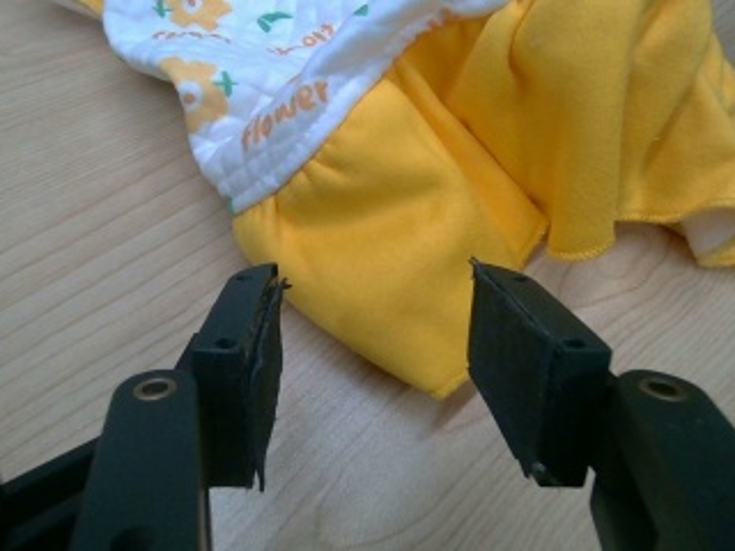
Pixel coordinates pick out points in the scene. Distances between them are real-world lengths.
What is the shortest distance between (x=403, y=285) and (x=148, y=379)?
0.255 feet

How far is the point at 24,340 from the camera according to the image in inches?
5.59

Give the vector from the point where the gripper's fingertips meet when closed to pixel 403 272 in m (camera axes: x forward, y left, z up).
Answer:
(0.021, -0.010, 0.008)

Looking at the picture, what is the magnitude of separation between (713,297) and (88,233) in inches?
8.12

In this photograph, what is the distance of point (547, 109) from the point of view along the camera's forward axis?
0.466 ft

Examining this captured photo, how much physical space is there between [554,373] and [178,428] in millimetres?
52

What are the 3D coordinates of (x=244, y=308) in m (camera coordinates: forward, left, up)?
(0.083, 0.021, -0.006)

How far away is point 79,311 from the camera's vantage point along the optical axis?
14.8 cm

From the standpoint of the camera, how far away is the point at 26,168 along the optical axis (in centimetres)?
17.4

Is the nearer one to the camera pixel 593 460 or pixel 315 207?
pixel 593 460

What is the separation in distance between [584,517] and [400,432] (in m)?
0.05

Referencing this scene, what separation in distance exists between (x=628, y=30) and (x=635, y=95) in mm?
19

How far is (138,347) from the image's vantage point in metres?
0.14

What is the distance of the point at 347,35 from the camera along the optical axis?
0.14 meters

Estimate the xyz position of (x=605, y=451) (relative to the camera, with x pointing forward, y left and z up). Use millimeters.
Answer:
(73, -33, -25)

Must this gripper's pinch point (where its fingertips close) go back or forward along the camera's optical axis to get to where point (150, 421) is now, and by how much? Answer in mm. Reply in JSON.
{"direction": "back", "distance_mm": 53}

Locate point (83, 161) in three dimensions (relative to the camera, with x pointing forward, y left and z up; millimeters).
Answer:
(178, 107, 43)

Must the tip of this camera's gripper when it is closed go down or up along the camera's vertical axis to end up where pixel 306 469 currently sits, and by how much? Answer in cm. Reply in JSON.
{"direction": "down", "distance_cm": 4.4}

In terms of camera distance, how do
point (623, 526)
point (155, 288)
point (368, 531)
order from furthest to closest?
point (155, 288) > point (368, 531) > point (623, 526)

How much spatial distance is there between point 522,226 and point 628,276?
0.04m

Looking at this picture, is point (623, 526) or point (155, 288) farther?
point (155, 288)

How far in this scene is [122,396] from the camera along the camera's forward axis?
0.07 metres

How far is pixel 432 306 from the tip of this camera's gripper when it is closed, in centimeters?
2.8

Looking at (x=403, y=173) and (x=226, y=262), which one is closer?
(x=403, y=173)

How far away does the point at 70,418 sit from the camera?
0.13 m

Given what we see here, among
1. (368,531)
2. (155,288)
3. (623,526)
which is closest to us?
(623,526)

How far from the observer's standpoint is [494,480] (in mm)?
134
